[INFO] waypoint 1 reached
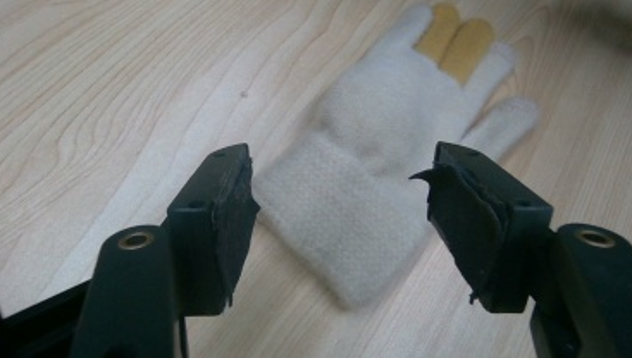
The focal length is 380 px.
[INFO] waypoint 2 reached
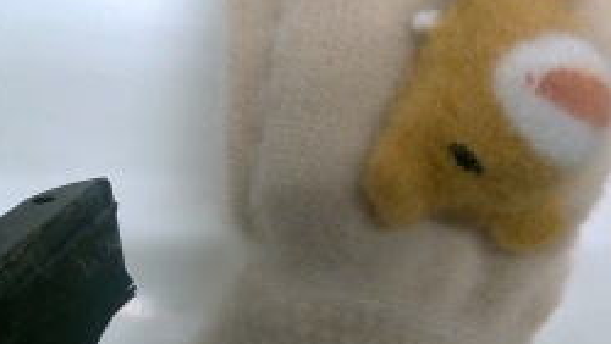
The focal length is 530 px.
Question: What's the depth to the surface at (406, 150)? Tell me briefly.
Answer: Maybe 8.5 centimetres.

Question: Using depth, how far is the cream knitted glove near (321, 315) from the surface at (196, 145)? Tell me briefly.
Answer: Roughly 6.0 centimetres in a straight line.

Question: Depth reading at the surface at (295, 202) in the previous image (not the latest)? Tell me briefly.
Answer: I'd estimate 16.7 centimetres.

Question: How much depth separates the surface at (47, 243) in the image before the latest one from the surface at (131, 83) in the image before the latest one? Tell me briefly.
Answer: 3.8 centimetres.

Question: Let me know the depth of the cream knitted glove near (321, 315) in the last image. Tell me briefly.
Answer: Roughly 9.2 centimetres.

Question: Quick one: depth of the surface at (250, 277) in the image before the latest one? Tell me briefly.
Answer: I'd estimate 16.8 centimetres.

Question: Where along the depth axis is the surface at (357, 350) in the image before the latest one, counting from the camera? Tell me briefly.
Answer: Around 16.2 centimetres.

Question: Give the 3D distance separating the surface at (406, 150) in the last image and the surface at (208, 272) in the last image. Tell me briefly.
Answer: The distance is about 7.2 centimetres.

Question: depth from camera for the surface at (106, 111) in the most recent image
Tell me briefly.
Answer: 13.1 centimetres.

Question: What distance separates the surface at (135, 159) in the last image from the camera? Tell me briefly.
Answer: Somewhere near 13.3 centimetres.

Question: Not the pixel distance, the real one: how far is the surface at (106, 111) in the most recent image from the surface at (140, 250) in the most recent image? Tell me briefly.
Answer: Somewhere around 3.4 centimetres.

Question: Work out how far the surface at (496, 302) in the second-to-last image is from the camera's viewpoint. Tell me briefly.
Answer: It's roughly 8.2 centimetres from the lens.

